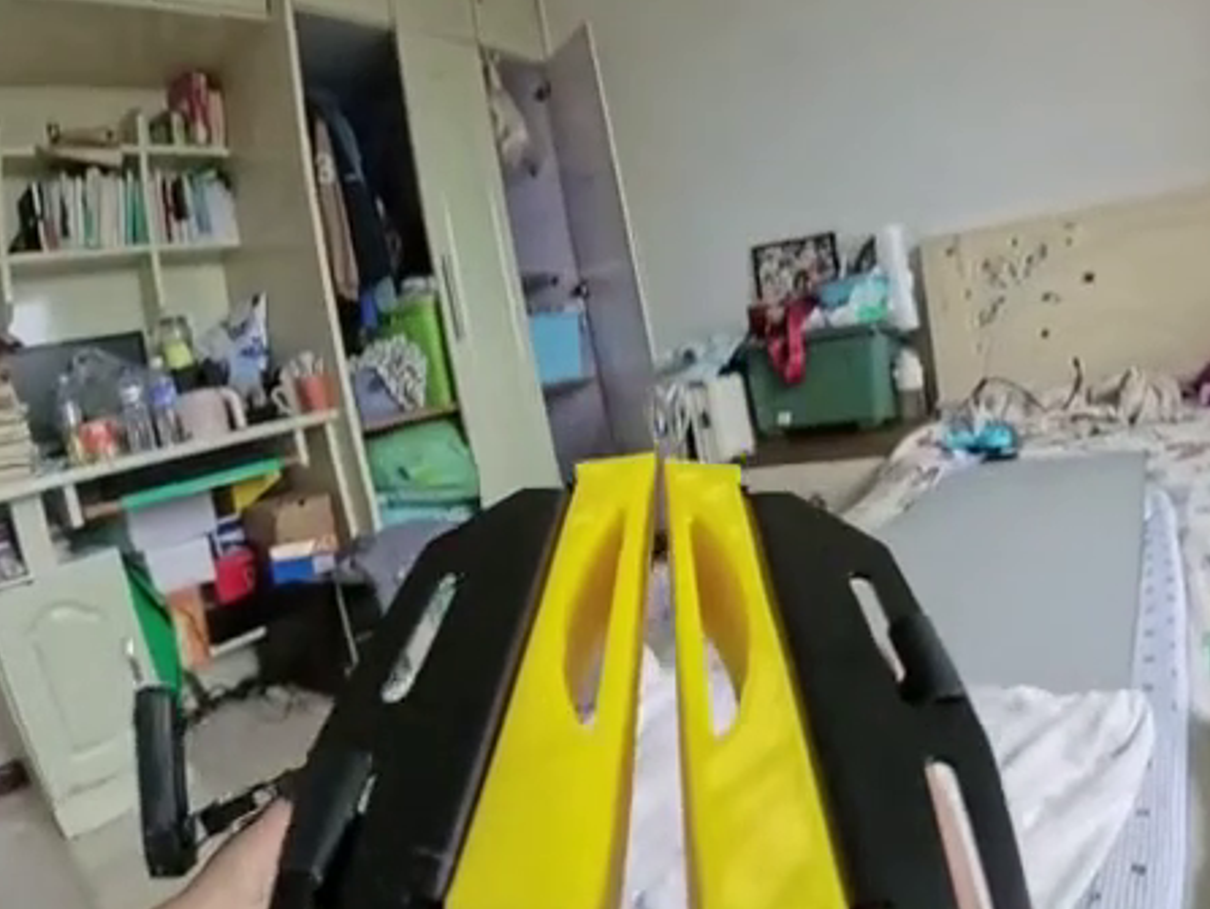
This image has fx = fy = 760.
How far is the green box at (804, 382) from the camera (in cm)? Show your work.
True span ≈ 70.6 cm
Edge pixels: (746, 386), (895, 376)
Apparent span = √((895 - 746)² + (386 - 376)²) = 149 px
Distance = focal length × true span / apparent span = 760 × 70.6 / 149 = 360.1 cm
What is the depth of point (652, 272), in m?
3.98
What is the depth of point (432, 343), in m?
3.44
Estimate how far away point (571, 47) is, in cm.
399.6
